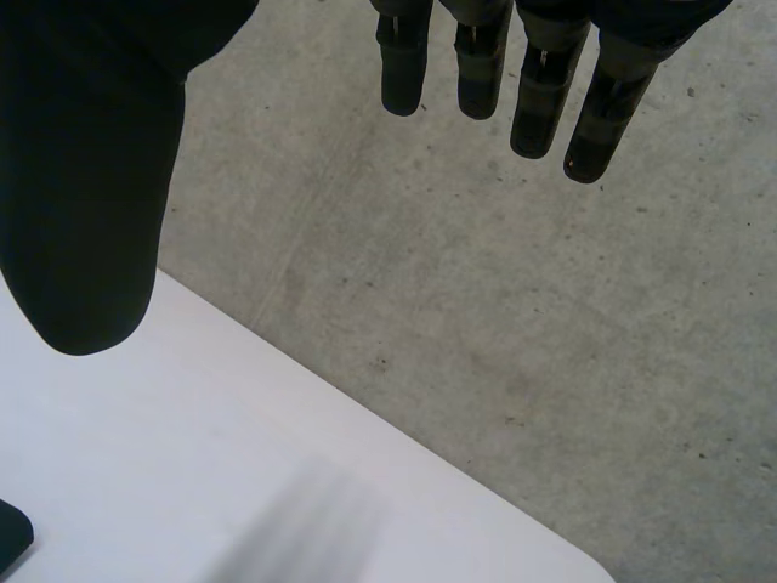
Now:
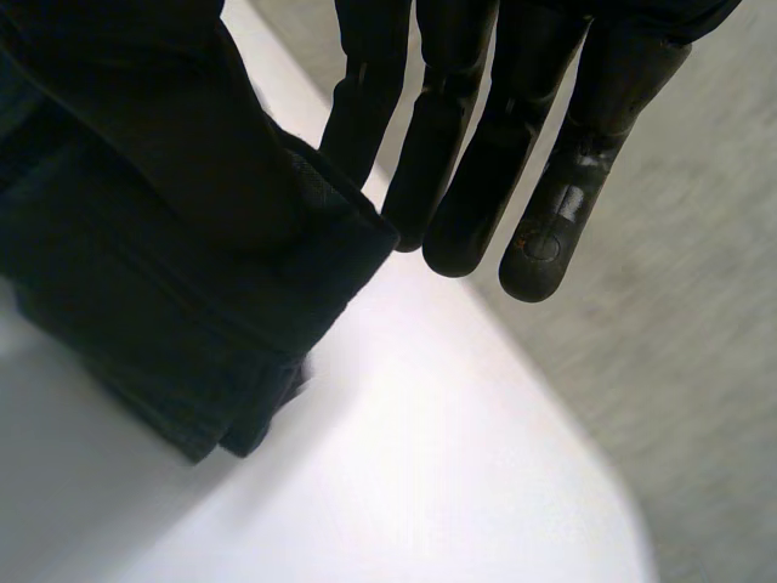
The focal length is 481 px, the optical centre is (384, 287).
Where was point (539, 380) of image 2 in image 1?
[491, 494]
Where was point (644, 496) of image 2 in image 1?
[619, 564]
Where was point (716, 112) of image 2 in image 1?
[529, 244]
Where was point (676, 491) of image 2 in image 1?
[642, 550]
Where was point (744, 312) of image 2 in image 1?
[620, 383]
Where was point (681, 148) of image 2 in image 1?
[517, 277]
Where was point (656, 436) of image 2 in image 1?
[604, 507]
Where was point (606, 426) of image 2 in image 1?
[562, 513]
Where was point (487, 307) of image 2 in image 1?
[425, 445]
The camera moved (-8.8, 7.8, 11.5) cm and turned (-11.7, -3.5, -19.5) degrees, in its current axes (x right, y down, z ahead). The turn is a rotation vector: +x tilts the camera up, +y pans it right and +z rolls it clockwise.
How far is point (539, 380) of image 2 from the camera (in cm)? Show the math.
In image 1: (491, 494)
Lens distortion: small
Corrected for the turn = (491, 494) rotated by (11.7, 3.5, 19.5) degrees = (458, 415)
Disparity in x = 458 - 539 = -81 px
Pixels from centre = 458 - 384 = 74 px
Depth = (focal length * move right - pixels from centre * move ahead) / disparity = (481 * (-8.8) - 74 * 11.5) / (-81) = (-4232.8 - 851) / (-81) = -5083.8 / (-81) = 62.8 cm
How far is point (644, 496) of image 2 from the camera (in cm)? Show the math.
In image 1: (619, 564)
Lens distortion: small
Corrected for the turn = (619, 564) rotated by (11.7, 3.5, 19.5) degrees = (546, 512)
Disparity in x = 546 - 644 = -98 px
Pixels from centre = 546 - 384 = 162 px
Depth = (focal length * move right - pixels from centre * move ahead) / disparity = (481 * (-8.8) - 162 * 11.5) / (-98) = (-4232.8 - 1863) / (-98) = -6095.8 / (-98) = 62.2 cm
